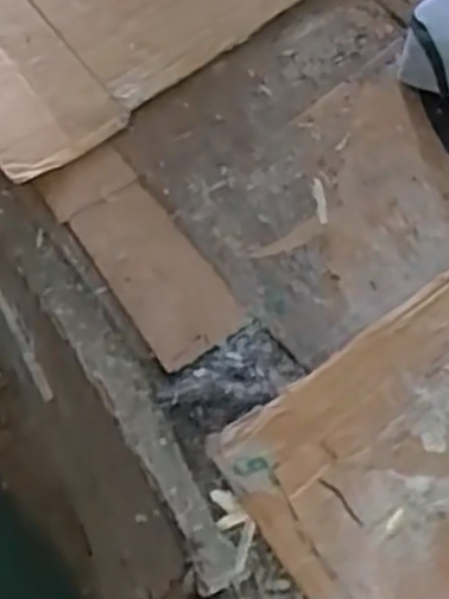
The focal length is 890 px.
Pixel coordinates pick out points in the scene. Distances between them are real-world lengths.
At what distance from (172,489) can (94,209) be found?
0.23 meters

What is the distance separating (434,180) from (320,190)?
0.10 m

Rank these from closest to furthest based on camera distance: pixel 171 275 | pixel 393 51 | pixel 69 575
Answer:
pixel 171 275, pixel 393 51, pixel 69 575

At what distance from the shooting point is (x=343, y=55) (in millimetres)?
822

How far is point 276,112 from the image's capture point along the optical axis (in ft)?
2.61

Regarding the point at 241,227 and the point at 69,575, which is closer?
the point at 241,227

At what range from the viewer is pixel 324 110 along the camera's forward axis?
0.80 meters

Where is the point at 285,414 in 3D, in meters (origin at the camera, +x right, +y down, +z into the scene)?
(0.046, 0.083, 0.694)

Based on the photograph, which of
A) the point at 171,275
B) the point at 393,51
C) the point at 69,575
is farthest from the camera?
the point at 69,575

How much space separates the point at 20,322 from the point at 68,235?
0.17 m

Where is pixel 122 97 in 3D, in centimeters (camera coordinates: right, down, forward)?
(-9.2, -18.1, 78.5)

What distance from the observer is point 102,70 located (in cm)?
80.2

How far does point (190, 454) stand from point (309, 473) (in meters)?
0.10

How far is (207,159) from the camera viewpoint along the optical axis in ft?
2.57

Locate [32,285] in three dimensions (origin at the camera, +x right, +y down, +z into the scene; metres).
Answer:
(-0.164, -0.014, 0.777)

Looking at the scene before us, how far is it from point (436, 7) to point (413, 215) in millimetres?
189

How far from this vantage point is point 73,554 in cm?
138.9

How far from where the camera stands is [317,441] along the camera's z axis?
2.260 ft

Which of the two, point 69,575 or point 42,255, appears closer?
point 42,255

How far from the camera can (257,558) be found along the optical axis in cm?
69.2

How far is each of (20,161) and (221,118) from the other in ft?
0.60

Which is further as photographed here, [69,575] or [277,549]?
[69,575]

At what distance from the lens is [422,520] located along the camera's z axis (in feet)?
2.21
